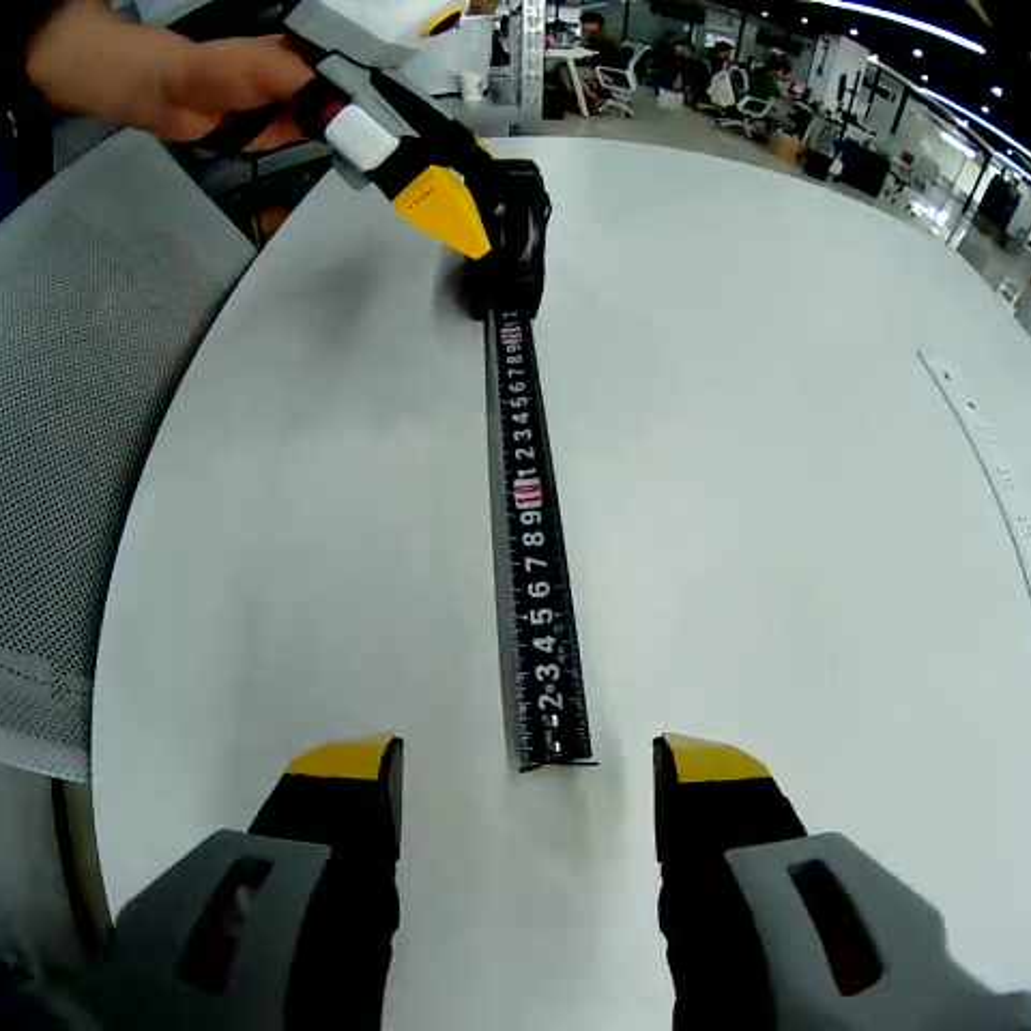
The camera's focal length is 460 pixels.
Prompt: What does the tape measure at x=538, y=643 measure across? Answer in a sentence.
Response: My estimate is 26 millimeters.

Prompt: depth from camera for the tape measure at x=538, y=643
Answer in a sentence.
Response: Its depth is about 149 millimeters.

